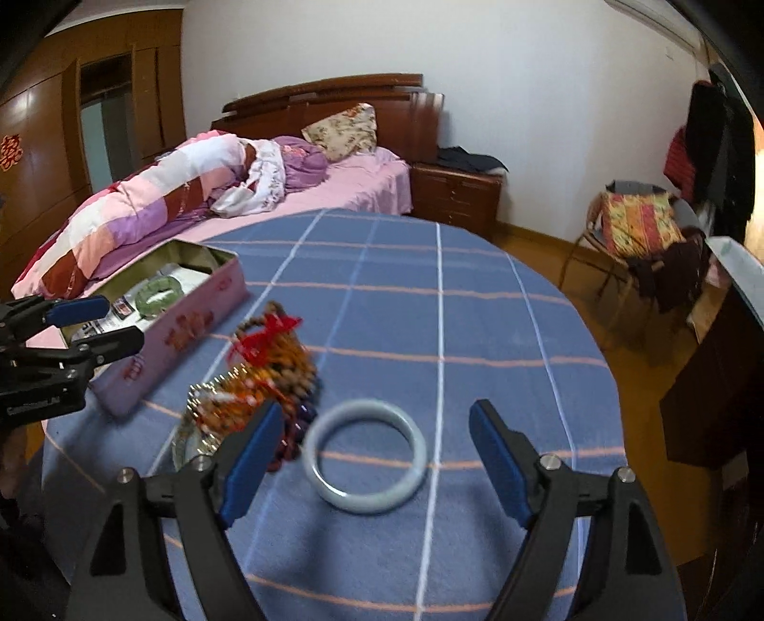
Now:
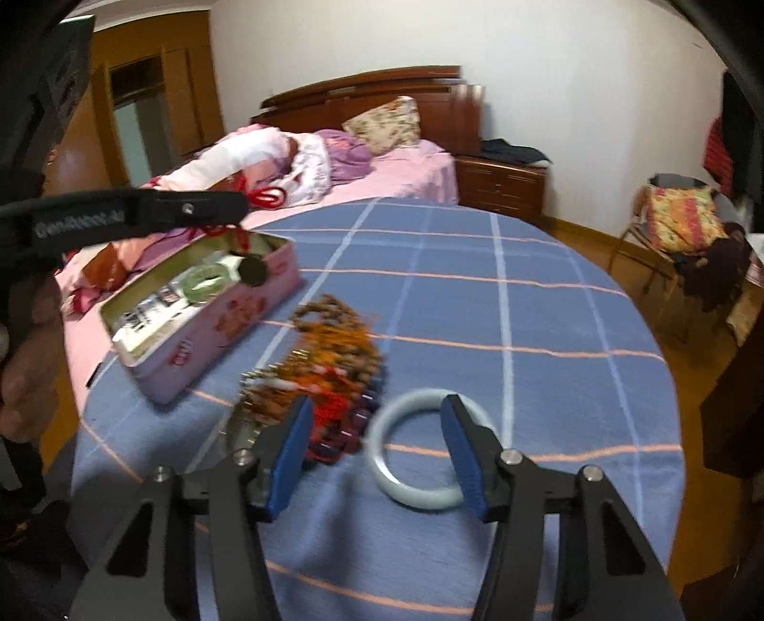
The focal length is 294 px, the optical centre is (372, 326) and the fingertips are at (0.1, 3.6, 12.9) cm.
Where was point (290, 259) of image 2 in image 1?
[236, 273]
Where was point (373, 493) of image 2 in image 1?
[311, 498]
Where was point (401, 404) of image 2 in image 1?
[336, 415]
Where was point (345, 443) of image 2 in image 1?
[284, 452]
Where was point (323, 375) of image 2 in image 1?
[262, 389]
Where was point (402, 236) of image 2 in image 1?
[346, 248]
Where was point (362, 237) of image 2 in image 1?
[307, 250]
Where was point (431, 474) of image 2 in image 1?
[364, 479]
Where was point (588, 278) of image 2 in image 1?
[529, 288]
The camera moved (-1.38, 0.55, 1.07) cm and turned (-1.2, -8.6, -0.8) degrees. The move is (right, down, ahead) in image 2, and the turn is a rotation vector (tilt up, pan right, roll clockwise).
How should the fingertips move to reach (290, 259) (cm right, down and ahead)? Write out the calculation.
Same point in image 1: (236, 273)
Lens distortion: small
Corrected for the turn = (236, 273) rotated by (1.2, 8.6, 0.8) degrees = (287, 268)
Shift in y = 268 - 259 = 9 px, too small to triangulate
Depth ≈ 27.4 cm
Right of the camera ≈ -8.1 cm
Down from the camera ≈ -6.6 cm
Offset = (right, down, depth) - fingertips = (-8.1, -6.6, 27.4) - (0.1, 3.6, 12.9) = (-8.2, -10.2, 14.5) cm
Between the fingers? no
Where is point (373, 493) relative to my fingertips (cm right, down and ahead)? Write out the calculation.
Same point in image 1: (311, 498)
Lens distortion: too large to triangulate
Depth ≈ 13.8 cm
Right of the camera ≈ 0.0 cm
Down from the camera ≈ 8.8 cm
Offset = (right, down, depth) - fingertips = (0.0, 8.8, 13.8) - (0.1, 3.6, 12.9) = (-0.1, 5.2, 0.9) cm
Between the fingers? no
